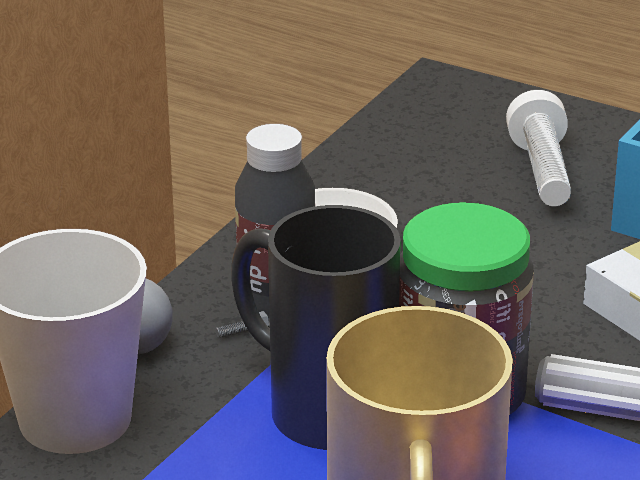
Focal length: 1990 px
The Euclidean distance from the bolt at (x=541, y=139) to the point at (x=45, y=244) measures 35.6 cm.
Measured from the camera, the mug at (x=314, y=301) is 97.2 cm away.
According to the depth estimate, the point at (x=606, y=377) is 102.9 cm from the camera.
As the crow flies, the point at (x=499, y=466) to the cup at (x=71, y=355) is 21.7 cm.
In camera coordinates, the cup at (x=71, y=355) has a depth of 97.5 cm.
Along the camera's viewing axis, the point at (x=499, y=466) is 92.8 cm out.
